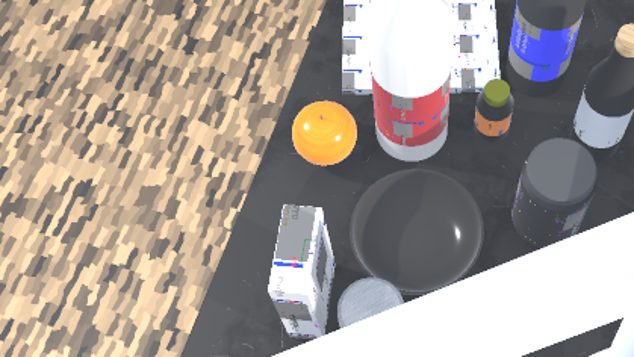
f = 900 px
Depth reading at the surface at (403, 195)?

About 1.053m.

which one closer to camera, the surface at (335, 139) or the jar at (554, 191)?

The jar at (554, 191).

Which object has the greater depth, the bottle at (610, 96) or the surface at (230, 204)?

The surface at (230, 204).

Distance of the bottle at (610, 96) relative to the jar at (554, 191)?

About 0.125m.

For this image, determine the depth of the box at (303, 271).

About 0.866m.

Depth to the surface at (430, 354), please.

About 0.445m.

Estimate the distance between the camera and the surface at (419, 100).

About 0.952m.

Tell me if the surface at (550, 34) is nearer to the camera than 2m. Write 1 for yes and 0 for no.

1

